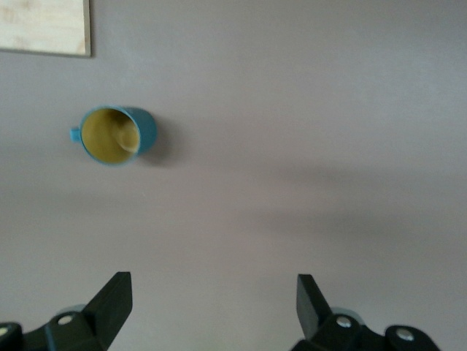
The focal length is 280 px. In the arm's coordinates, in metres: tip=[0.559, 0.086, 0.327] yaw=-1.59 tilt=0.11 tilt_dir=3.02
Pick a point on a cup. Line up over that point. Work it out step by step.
Cup: at (114, 133)
Spot straight below the gripper: (229, 168)
Error right in the picture ≈ -0.190 m
Error up in the picture ≈ 0.062 m
Picture right, in the arm's axes = (cos(yaw), sin(yaw)) = (cos(-1.59), sin(-1.59)) = (-0.019, -1.000)
Picture up, in the arm's axes = (-sin(yaw), cos(yaw)) = (1.000, -0.019)
Move = error right × picture right + error up × picture up = -0.190 × (-0.019, -1.000) + 0.062 × (1.000, -0.019) = (0.066, 0.189) m
Goal = tip + move = (0.559, 0.086) + (0.066, 0.189) = (0.625, 0.275) m
Distance to move = √(0.066² + 0.189²) = 0.200 m
Lined up before the move (within 0.02 m)? 0.200 ≥ 0.02, so no
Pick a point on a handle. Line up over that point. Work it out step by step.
Handle: at (75, 133)
Spot straight below the gripper: (229, 168)
Error right in the picture ≈ -0.212 m
Error up in the picture ≈ 0.068 m
Picture right, in the arm's axes = (cos(yaw), sin(yaw)) = (cos(-1.59), sin(-1.59)) = (-0.019, -1.000)
Picture up, in the arm's axes = (-sin(yaw), cos(yaw)) = (1.000, -0.019)
Move = error right × picture right + error up × picture up = -0.212 × (-0.019, -1.000) + 0.068 × (1.000, -0.019) = (0.072, 0.211) m
Goal = tip + move = (0.559, 0.086) + (0.072, 0.211) = (0.631, 0.297) m
Distance to move = √(0.072² + 0.211²) = 0.223 m
Lined up before the move (within 0.02 m)? 0.223 ≥ 0.02, so no
